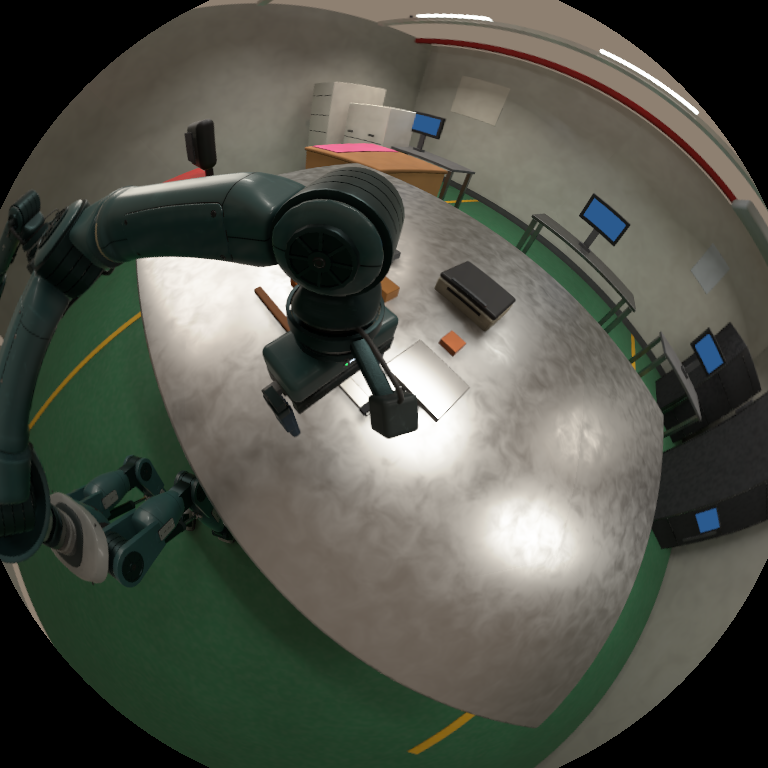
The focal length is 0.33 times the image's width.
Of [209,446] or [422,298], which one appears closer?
[209,446]

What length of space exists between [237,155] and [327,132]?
4.498 feet

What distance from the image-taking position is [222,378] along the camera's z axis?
1.500ft

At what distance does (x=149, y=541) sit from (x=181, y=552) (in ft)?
2.706

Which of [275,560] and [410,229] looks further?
[410,229]

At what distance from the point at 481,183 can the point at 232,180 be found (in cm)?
536.6

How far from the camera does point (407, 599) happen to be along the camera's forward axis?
0.331 m

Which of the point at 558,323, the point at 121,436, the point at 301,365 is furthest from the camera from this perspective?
the point at 121,436

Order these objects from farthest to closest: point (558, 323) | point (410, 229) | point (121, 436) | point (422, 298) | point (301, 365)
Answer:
point (121, 436) → point (410, 229) → point (558, 323) → point (422, 298) → point (301, 365)

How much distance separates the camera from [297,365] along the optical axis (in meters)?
0.172

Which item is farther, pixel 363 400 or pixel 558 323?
pixel 558 323

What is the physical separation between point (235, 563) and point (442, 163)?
13.699 feet

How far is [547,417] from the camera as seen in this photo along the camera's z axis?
56.8 cm

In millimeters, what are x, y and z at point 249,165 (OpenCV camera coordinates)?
(-2054, -3337, 2464)

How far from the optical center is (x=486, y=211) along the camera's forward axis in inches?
138.46

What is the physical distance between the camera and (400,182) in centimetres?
119.0

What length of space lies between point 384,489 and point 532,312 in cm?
76.8

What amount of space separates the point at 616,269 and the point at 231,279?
16.341ft

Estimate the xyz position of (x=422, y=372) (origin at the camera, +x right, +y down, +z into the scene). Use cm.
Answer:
(8.2, -2.4, 53.6)

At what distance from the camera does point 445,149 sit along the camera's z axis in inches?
134.35

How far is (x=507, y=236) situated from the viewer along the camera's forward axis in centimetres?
310.6

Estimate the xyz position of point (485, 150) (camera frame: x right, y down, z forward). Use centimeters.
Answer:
(183.7, -422.5, 294.7)

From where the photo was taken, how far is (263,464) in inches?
15.79
